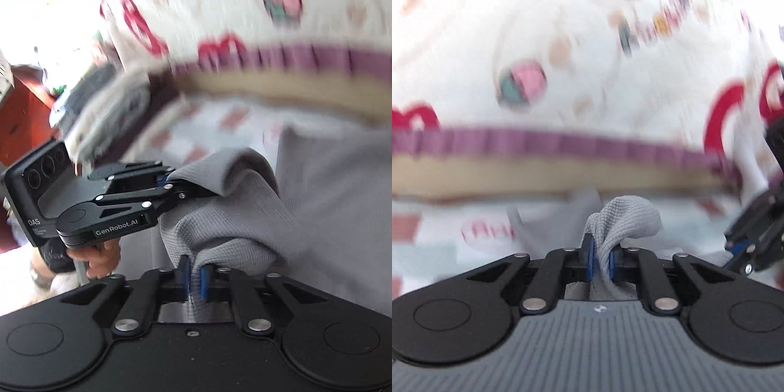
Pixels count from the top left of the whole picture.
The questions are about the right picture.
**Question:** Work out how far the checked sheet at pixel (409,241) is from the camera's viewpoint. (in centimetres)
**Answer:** 23.5 cm

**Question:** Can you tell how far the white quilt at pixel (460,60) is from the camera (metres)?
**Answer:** 0.240 m

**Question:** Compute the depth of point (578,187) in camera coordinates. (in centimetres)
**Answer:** 41.1 cm

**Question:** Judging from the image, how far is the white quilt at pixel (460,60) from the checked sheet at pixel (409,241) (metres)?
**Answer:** 0.262 m

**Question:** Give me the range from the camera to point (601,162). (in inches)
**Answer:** 15.7 in

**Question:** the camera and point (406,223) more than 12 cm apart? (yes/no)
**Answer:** Yes

